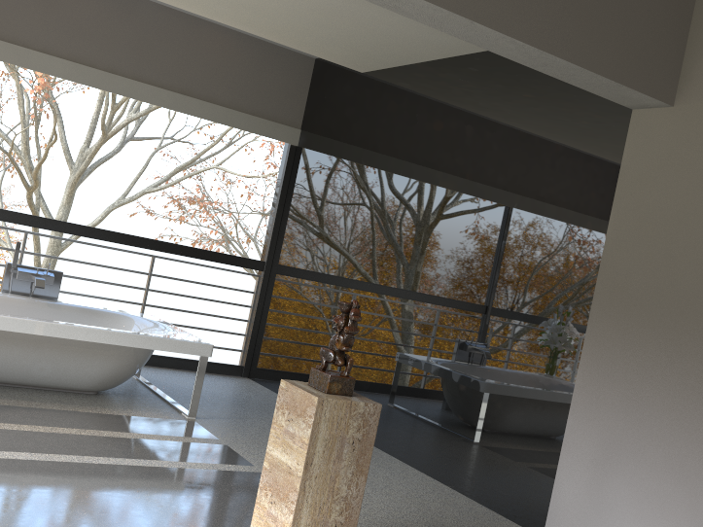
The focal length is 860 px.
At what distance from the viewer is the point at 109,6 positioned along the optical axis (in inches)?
277

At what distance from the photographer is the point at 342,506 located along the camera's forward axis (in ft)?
10.8

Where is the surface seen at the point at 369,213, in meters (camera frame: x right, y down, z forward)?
(0.14, -0.38, 6.63)

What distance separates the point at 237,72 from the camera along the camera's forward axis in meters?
7.62

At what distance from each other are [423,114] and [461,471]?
2571mm

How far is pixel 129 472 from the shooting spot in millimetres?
4225

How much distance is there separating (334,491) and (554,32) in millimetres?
2212

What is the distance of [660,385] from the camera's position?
4.03 m

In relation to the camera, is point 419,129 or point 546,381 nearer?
point 546,381

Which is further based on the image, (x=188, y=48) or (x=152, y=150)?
(x=152, y=150)

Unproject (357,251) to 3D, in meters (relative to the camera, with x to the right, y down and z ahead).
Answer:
(0.05, -0.09, 6.69)

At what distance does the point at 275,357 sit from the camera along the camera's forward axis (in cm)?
756

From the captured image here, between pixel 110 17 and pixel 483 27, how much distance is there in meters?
4.30

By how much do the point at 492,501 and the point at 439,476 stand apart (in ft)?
1.68

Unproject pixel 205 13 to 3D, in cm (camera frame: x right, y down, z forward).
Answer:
(-106, -182, 634)

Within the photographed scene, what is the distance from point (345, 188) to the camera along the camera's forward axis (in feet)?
23.1

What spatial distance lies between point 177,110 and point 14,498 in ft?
14.6

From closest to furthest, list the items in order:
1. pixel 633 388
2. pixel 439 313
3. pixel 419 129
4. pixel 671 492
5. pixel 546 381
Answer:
pixel 671 492 → pixel 633 388 → pixel 546 381 → pixel 439 313 → pixel 419 129

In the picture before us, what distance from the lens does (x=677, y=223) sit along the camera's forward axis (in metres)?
4.12

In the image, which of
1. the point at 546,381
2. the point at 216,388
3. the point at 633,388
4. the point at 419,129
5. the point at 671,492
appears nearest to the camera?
the point at 671,492

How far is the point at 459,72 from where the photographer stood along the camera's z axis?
5.94m

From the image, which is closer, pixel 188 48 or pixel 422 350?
pixel 422 350

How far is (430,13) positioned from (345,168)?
3.48 metres
